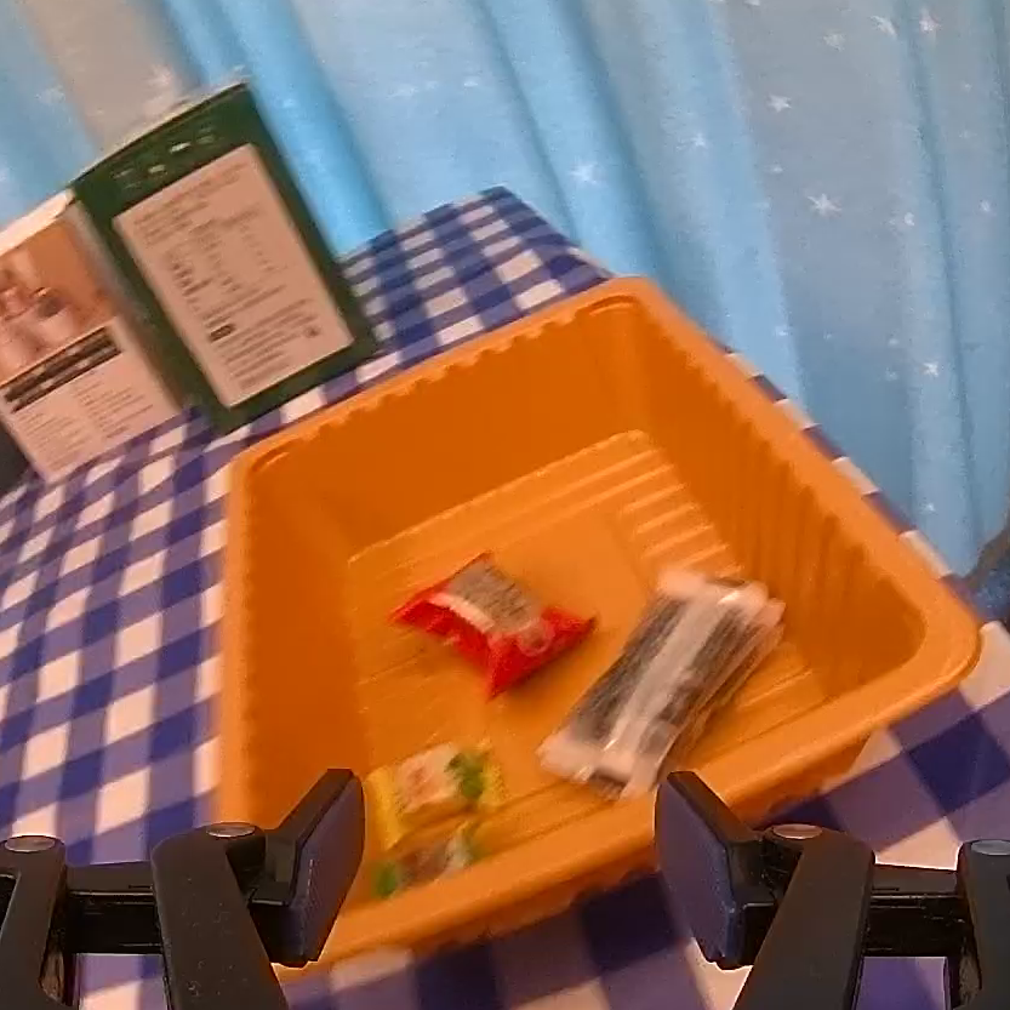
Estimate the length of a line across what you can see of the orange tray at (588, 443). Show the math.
Actual span: about 21.4 cm
Edges: (220, 761), (842, 474)
Span in pixels = sqrt((842 - 220)^2 + (761 - 474)^2) = 685 px
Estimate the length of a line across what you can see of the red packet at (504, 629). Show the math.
Actual span: about 4.9 cm
Edges: (443, 579), (546, 663)
Span in pixels = sqrt((546 - 443)^2 + (663 - 579)^2) = 133 px
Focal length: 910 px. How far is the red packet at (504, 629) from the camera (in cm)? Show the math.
Distance = focal length * actual span / span in pixels = 910 * 4.9 / 133 = 33.5 cm
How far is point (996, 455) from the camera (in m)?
1.026
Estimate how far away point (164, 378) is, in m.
0.641
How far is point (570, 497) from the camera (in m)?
0.411
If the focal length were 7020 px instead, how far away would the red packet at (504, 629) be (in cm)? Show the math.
Distance = focal length * actual span / span in pixels = 7020 * 4.9 / 133 = 258.6 cm
